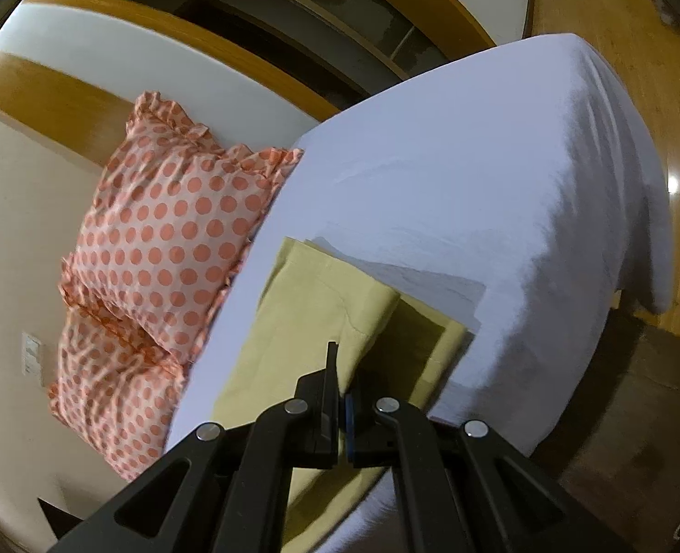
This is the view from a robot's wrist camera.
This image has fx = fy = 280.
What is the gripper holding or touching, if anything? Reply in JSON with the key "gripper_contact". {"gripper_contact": "yellow-green cloth"}
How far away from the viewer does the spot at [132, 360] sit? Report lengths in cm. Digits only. 51.2
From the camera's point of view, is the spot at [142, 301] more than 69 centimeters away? nope
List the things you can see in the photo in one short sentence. There are two polka-dot pillows, a yellow-green cloth, a bed with a pale sheet, a wall switch or socket, a wooden floor and a black gripper.
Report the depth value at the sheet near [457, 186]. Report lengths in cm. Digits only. 12.5
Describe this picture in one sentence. A black gripper reaches to a folded yellow-green cloth on a bed with a pale sheet and two frilled pillows with orange polka dots, seen at a tilted angle.
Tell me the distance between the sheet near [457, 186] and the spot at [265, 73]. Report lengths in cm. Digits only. 67.2
